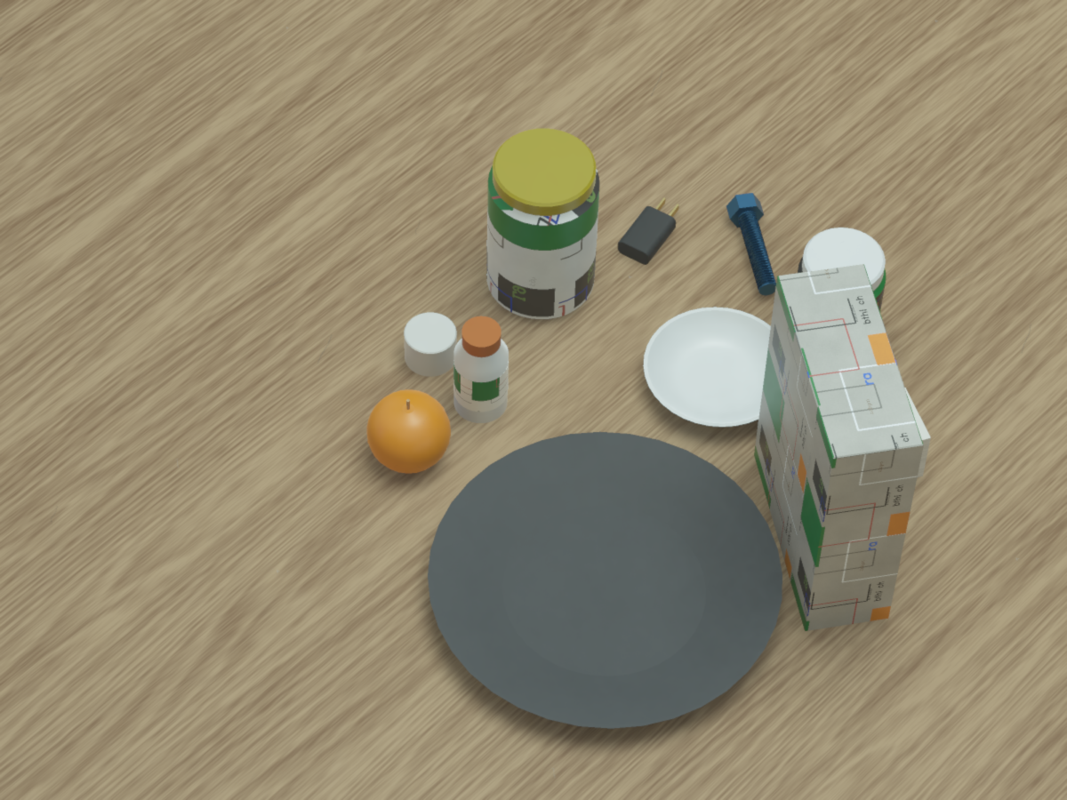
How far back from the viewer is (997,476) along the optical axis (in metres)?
2.445

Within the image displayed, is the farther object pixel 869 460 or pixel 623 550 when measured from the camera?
pixel 623 550

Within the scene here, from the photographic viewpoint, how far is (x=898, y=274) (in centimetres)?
256.3

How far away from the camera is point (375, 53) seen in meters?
2.697

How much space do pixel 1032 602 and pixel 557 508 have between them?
0.365 metres

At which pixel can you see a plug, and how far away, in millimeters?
(647, 234), 2563 millimeters

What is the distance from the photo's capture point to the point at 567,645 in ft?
7.675

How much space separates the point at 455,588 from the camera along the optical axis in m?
2.353

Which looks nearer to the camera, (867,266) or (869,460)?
(869,460)

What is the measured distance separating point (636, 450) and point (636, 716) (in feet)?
0.783

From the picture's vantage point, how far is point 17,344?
2502 mm

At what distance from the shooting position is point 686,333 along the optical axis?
2508mm

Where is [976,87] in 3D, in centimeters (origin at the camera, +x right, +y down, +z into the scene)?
(37.7, -26.6, 268.8)

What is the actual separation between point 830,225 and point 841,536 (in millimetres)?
412

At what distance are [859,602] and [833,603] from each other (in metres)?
0.021

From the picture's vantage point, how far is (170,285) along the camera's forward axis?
2.541 metres

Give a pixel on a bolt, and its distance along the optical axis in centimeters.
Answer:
(751,233), 256.1 centimeters

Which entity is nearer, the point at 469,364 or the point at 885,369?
the point at 885,369

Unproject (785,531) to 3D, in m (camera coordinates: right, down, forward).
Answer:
(0.189, 0.099, 2.373)
